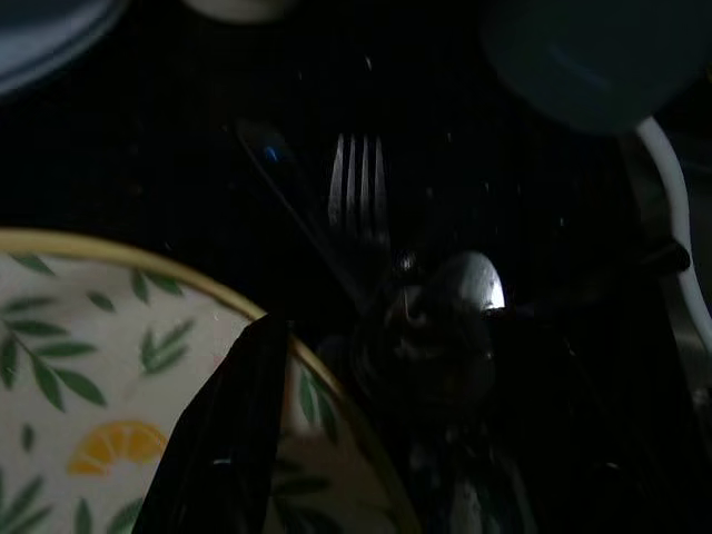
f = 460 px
Q1. Relative to the camera, is the spot at [595, 95] nearer than the spot at [67, 356]? Yes or no?
A1. no

Q2. camera to the spot at [268, 318] longer than camera to the spot at [211, 49]? Yes or no?
A2. no

Q3. Let me know the depth of the spot at [236, 334]. Answer in centimetres. Leave out the unit.
A3. 11.5

Q4. How much is the distance from the spot at [176, 383] to the spot at [211, 49], in centimetres? Leave out the unit.
A4. 14.2

